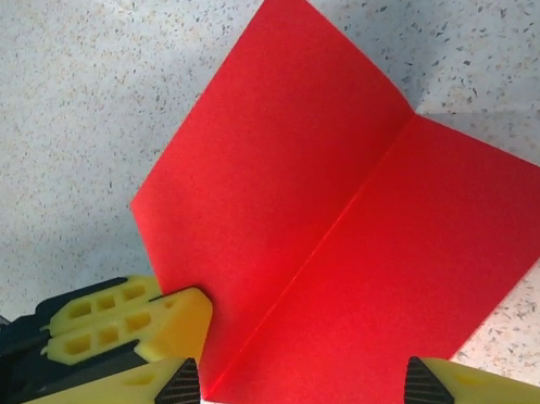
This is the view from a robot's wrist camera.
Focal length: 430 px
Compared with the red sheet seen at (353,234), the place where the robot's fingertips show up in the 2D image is lower.
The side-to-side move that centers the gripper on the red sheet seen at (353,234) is 1in right.
